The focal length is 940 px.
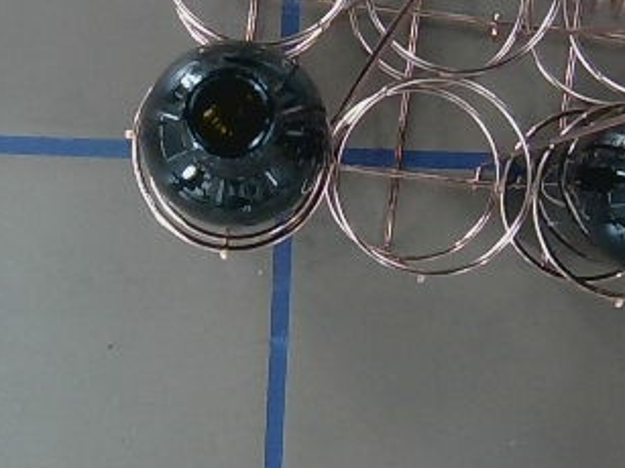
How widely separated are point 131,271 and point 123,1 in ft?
0.479

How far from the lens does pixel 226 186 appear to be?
0.336 meters

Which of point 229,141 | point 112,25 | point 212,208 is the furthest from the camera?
point 112,25

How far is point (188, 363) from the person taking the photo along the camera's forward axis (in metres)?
0.519

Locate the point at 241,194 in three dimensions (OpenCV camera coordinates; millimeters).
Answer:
(-26, -14, 339)

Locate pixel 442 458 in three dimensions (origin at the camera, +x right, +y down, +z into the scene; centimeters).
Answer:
(7.3, 12.6, 53.0)

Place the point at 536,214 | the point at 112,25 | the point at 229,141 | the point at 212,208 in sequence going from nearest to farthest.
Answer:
the point at 229,141 → the point at 212,208 → the point at 536,214 → the point at 112,25

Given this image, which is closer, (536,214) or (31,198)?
(536,214)

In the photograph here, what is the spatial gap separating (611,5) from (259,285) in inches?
13.39

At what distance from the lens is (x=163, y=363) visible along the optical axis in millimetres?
518

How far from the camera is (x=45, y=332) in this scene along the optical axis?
0.514m

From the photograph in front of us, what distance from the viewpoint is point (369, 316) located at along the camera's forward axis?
0.521 m

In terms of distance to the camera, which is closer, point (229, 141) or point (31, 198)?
point (229, 141)

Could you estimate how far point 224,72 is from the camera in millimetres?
258

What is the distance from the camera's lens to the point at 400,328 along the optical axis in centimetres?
52.3

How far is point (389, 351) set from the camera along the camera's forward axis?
0.524 meters

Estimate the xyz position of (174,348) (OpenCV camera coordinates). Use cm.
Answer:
(-7.6, 6.3, 51.8)

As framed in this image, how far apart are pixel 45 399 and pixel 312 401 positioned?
147mm

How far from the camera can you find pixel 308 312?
519 millimetres

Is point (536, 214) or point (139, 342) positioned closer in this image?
point (536, 214)

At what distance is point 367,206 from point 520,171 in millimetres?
84

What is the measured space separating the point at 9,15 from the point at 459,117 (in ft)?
0.813

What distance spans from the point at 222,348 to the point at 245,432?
4.9cm
